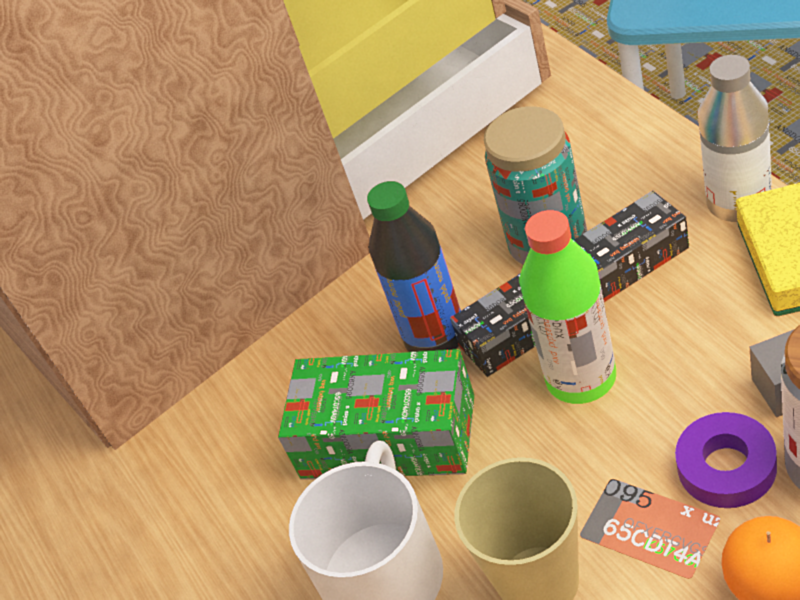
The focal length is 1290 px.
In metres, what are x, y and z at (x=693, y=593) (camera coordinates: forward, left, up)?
(0.878, -0.199, -0.199)

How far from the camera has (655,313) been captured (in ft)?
3.434

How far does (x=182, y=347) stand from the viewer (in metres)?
1.082

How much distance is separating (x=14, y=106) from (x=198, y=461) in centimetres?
33.5

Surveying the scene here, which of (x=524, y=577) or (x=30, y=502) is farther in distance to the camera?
(x=30, y=502)

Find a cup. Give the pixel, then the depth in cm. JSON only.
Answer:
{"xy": [522, 527], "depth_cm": 91.2}

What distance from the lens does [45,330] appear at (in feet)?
3.227

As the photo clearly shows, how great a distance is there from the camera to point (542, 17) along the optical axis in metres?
2.680

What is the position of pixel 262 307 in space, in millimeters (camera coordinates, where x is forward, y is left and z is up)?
(1119, 119, -7)

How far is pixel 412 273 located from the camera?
996 millimetres

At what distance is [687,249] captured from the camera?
3.555 ft

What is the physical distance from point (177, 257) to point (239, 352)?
0.130 m

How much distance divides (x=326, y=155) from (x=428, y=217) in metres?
0.143

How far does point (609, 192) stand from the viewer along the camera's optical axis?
1150 mm

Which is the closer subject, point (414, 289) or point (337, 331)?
point (414, 289)

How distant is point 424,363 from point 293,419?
0.109 metres

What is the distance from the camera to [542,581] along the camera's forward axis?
84.4cm

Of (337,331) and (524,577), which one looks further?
(337,331)
